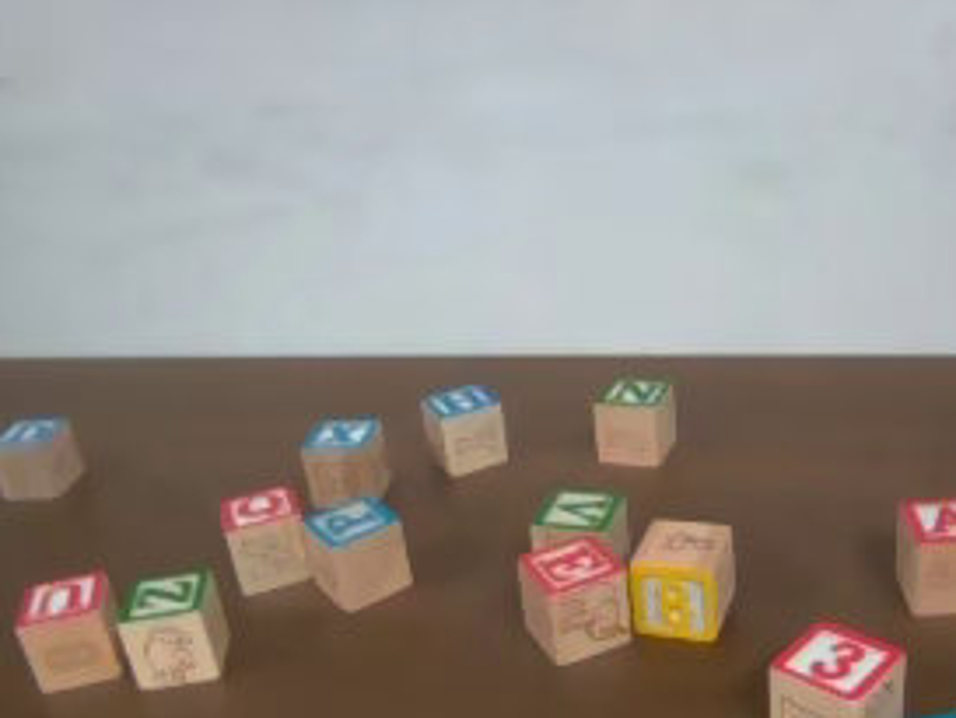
A point further along the ray from the yellow-faced cube located at (x=684, y=558) past the blue-lettered cube located at (x=358, y=551) lies on which side of the blue-lettered cube located at (x=358, y=551), right or left?
Answer: Left.
A card covers exactly one half of the image, left or right. Which half must it be if the yellow-faced cube located at (x=684, y=558) is showing?
Answer: Left.
